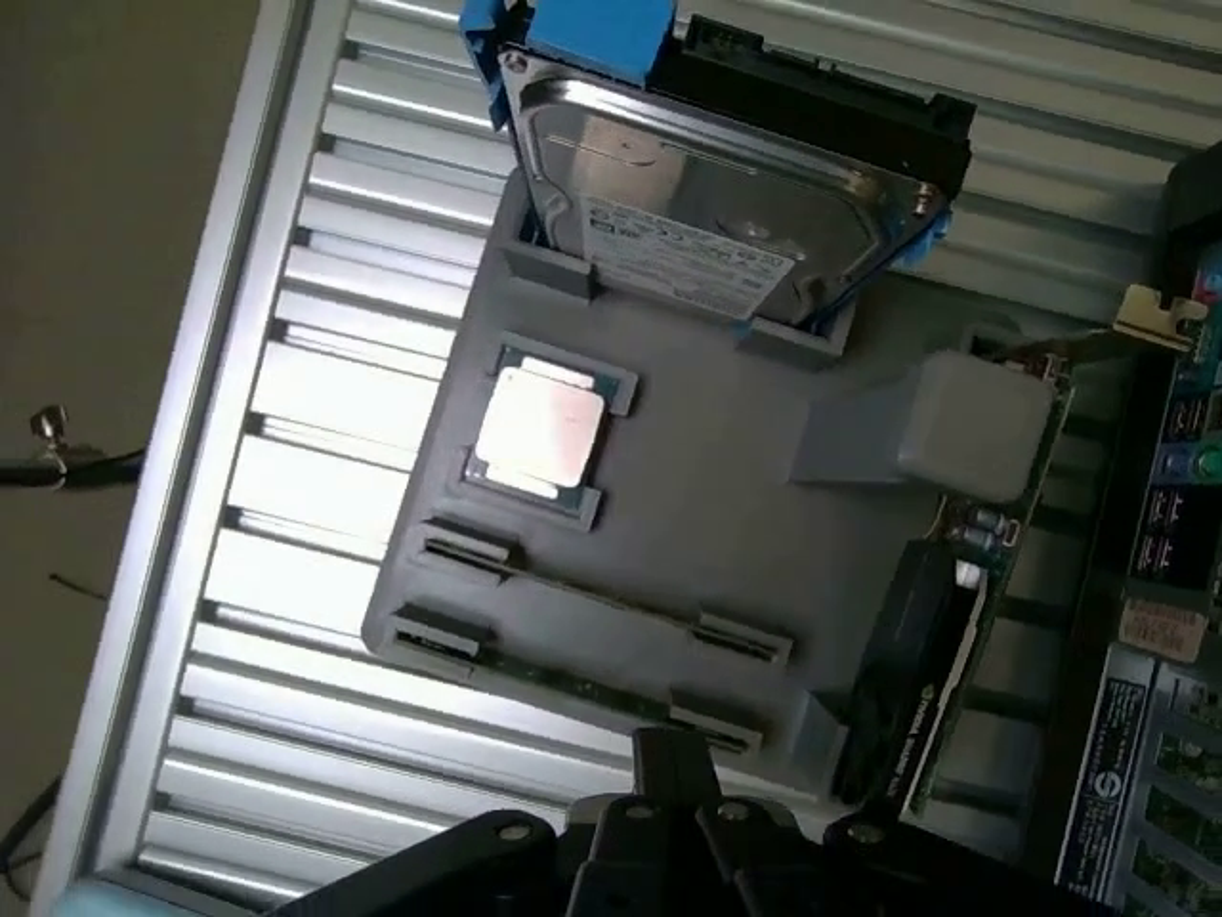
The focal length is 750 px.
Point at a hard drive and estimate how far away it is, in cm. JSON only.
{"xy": [736, 180], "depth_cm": 16.8}
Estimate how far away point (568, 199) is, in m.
0.21
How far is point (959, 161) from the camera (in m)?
0.15
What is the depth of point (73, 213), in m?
1.19
